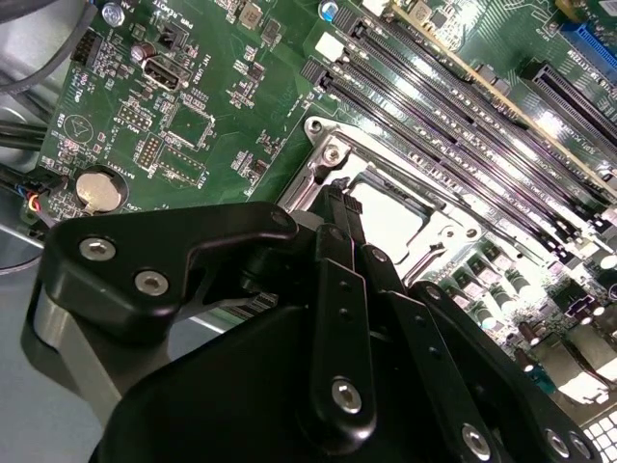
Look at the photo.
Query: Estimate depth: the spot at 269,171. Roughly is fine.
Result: About 174 millimeters.
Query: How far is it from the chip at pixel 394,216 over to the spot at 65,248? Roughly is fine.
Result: About 137 millimeters.
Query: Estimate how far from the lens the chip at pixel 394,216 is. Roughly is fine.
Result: About 176 millimeters.
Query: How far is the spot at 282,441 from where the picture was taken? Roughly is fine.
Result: About 61 millimeters.
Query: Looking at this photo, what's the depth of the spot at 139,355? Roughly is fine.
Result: About 70 millimeters.
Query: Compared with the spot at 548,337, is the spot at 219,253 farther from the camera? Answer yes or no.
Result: No.
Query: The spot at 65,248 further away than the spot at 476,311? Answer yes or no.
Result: No.
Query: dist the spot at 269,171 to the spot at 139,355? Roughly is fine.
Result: About 116 millimeters.
